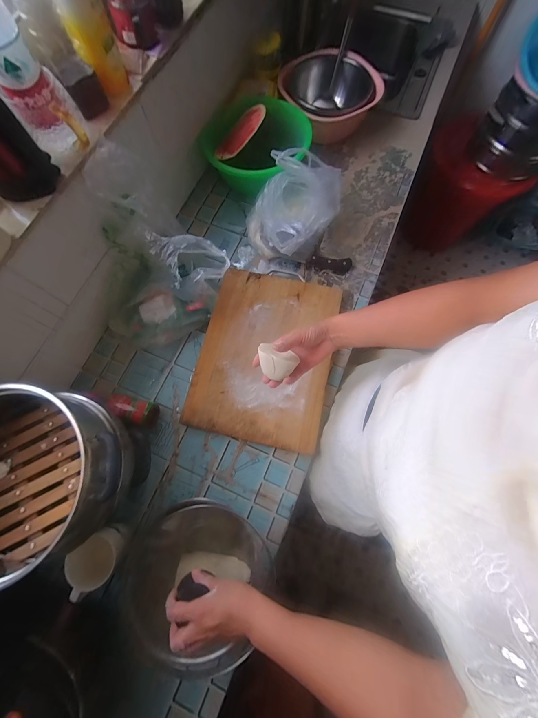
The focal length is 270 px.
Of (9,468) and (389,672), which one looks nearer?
(389,672)

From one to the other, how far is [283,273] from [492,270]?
5.073 feet

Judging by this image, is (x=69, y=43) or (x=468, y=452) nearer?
(x=468, y=452)

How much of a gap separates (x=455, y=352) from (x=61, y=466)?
55.6cm

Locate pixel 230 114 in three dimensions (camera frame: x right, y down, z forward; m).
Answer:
(-0.101, -0.639, 0.713)

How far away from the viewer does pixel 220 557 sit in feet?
1.72

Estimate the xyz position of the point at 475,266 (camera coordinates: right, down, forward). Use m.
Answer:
(1.188, -0.534, 1.567)

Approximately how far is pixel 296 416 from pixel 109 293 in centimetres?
50.9

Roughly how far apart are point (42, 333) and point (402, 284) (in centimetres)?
162.1

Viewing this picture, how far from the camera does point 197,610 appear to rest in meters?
0.37

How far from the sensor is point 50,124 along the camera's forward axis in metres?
0.42

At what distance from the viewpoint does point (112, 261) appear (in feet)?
1.91

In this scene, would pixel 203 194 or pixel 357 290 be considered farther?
pixel 203 194

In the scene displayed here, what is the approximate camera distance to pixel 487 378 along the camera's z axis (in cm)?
19.5

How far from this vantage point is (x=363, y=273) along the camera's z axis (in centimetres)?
71.3

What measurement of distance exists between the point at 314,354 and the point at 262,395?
0.617 feet

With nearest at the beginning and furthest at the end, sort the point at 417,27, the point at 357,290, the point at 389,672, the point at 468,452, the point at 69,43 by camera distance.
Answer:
the point at 468,452
the point at 389,672
the point at 69,43
the point at 357,290
the point at 417,27

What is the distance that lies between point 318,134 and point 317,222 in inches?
13.25

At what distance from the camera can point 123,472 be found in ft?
1.49

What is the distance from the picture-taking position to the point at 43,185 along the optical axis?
0.44 meters

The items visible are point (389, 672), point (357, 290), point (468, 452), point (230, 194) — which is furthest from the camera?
point (230, 194)

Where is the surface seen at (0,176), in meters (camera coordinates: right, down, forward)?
(-0.405, -0.275, 0.410)

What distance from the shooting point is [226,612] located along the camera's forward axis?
368 millimetres
